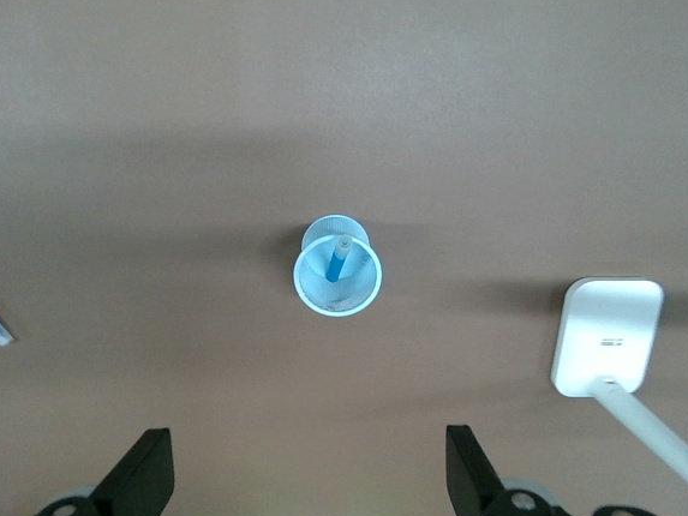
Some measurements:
Question: Is the separation between the blue cup at (354, 291) and the camera under 100 cm?
Answer: Yes

Question: Work out how far the point at (510, 215) is from the camera's viewpoint. Give it in centimeters.
Answer: About 56.1 cm

Question: Quick one: depth of the point at (598, 303)? Give it in centimeters.
Answer: About 58.4 cm

